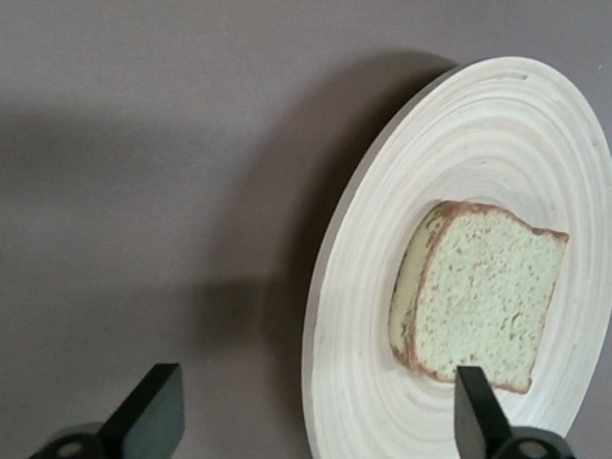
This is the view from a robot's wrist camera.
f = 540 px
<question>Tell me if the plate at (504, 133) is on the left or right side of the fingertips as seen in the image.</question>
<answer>Right.</answer>
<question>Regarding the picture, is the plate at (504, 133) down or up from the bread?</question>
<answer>Up.</answer>
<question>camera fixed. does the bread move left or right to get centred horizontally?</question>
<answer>Left.</answer>
